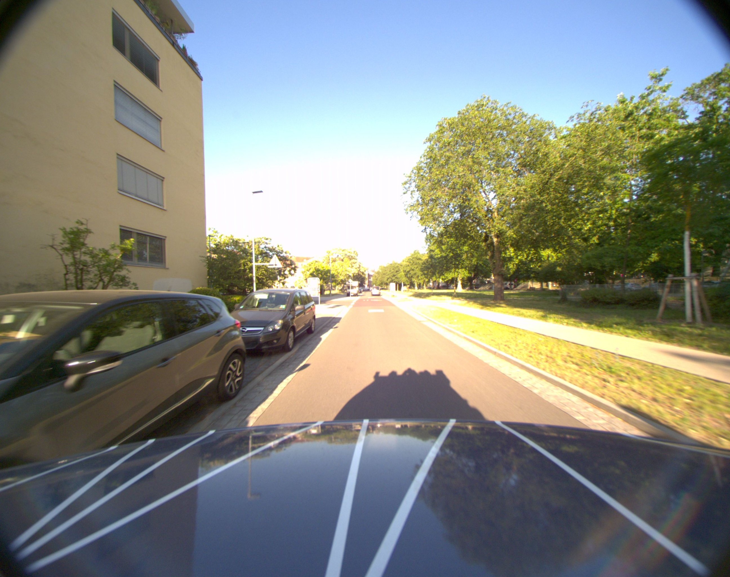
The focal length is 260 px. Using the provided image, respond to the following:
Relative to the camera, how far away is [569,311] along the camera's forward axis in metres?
12.1

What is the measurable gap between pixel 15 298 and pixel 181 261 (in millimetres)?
6174

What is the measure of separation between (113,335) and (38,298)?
7.38 m

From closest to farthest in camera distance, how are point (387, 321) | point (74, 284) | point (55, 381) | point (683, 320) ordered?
point (55, 381) → point (683, 320) → point (74, 284) → point (387, 321)

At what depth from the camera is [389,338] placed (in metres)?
8.69

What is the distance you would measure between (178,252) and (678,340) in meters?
18.4

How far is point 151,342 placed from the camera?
98.2 inches

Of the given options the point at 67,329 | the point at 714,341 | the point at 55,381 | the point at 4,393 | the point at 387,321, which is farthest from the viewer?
the point at 387,321

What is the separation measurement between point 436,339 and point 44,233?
40.8 ft

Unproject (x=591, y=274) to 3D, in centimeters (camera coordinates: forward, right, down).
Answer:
(2728, 2399, -181)

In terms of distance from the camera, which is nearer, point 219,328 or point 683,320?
point 219,328

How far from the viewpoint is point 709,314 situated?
7.38 m

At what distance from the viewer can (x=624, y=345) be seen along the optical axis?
6346 mm

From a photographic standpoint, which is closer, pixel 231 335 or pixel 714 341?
pixel 231 335

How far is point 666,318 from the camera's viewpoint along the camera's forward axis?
854 cm

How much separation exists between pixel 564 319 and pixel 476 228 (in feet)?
31.5

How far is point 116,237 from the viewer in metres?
9.71

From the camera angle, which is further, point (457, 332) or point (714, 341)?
point (457, 332)

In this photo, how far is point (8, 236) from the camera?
6895mm

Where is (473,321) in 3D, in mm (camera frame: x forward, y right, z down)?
(11354, 4760, 1340)

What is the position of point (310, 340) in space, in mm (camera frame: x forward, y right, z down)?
(8592, -1879, 1648)

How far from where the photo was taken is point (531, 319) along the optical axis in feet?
36.0

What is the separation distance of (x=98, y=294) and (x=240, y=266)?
21.6 ft
